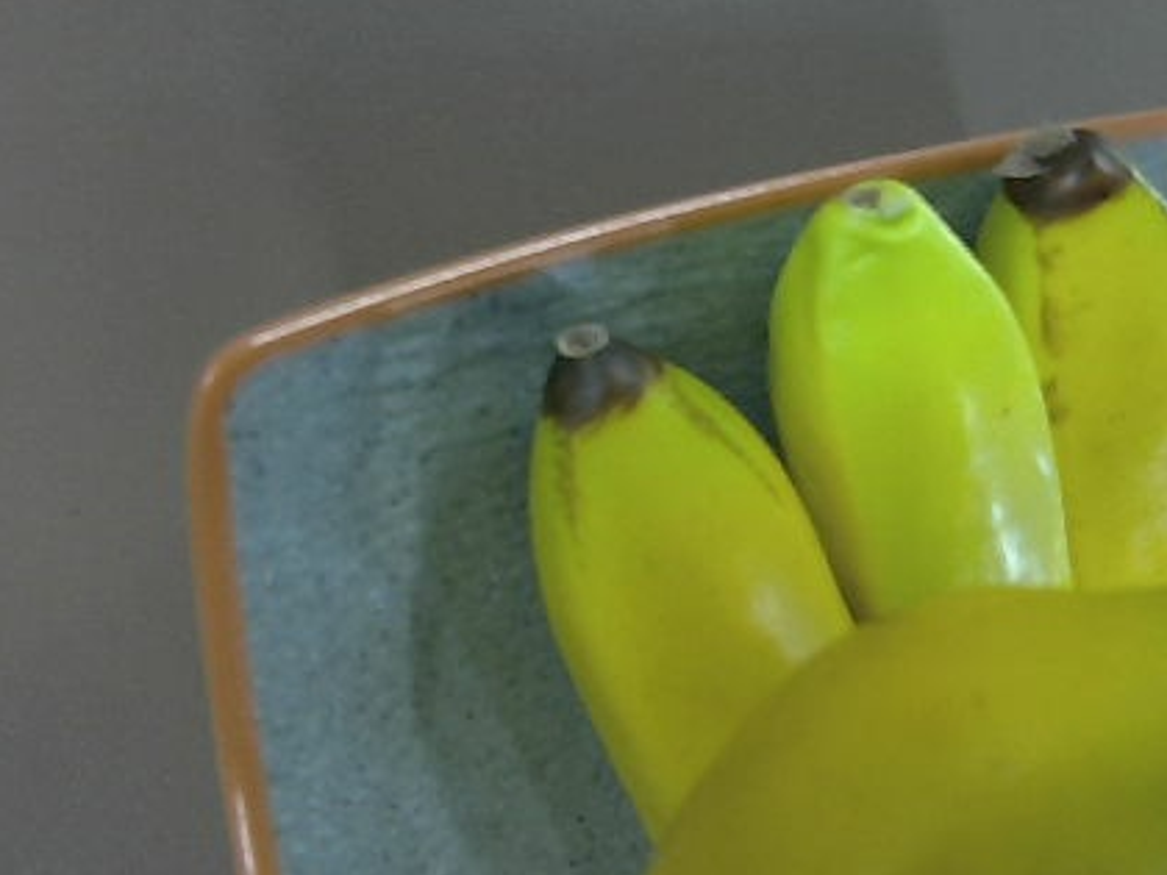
The maximum extent of the yellow-green fruit located at column 898, row 362 is roughly 52 mm.
Lengthwise, the banana located at column 690, row 590 comes in at around 50 mm.
In camera coordinates, the banana located at column 690, row 590 has a depth of 151 mm.
Between the plate located at column 432, row 818 and the banana located at column 690, row 590, the distance is 48 mm.
From the image, the width of the yellow-green fruit located at column 898, row 362 is estimated at 34 mm.
Measured across, the banana located at column 690, row 590 comes to 34 mm.
